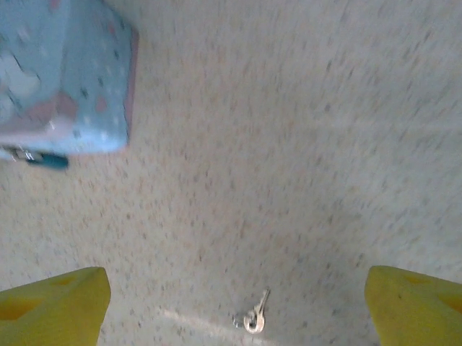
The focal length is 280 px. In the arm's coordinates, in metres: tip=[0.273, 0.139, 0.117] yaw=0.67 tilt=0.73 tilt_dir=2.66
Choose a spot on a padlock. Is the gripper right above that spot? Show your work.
Padlock: at (38, 158)
Where the gripper would land: (290, 255)
Offset right in the image: about -0.220 m
Offset up in the image: about 0.083 m
Image right, in the arm's axes = (cos(yaw), sin(yaw)) = (cos(0.67), sin(0.67)) = (0.784, 0.621)
Image up, in the arm's axes = (-sin(yaw), cos(yaw)) = (-0.621, 0.784)
Move = offset right * image right + offset up * image up = -0.220 * (0.784, 0.621) + 0.083 * (-0.621, 0.784) = (-0.224, -0.072) m
Goal = tip + move = (0.273, 0.139) + (-0.224, -0.072) = (0.049, 0.067) m
Distance to move = sqrt((-0.224)^2 + (-0.072)^2) = 0.235 m
Lined up (within 0.02 m)? 0.235 >= 0.02, so no
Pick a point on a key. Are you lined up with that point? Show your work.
Key: at (253, 318)
Where the gripper would land: (290, 255)
Offset right in the image: about -0.027 m
Offset up in the image: about -0.042 m
Image right, in the arm's axes = (cos(yaw), sin(yaw)) = (cos(0.67), sin(0.67)) = (0.784, 0.621)
Image up, in the arm's axes = (-sin(yaw), cos(yaw)) = (-0.621, 0.784)
Move = offset right * image right + offset up * image up = -0.027 * (0.784, 0.621) + (-0.042) * (-0.621, 0.784) = (0.005, -0.050) m
Goal = tip + move = (0.273, 0.139) + (0.005, -0.050) = (0.278, 0.089) m
Distance to move = sqrt(0.005^2 + (-0.050)^2) = 0.050 m
Lined up (within 0.02 m)? 0.050 >= 0.02, so no
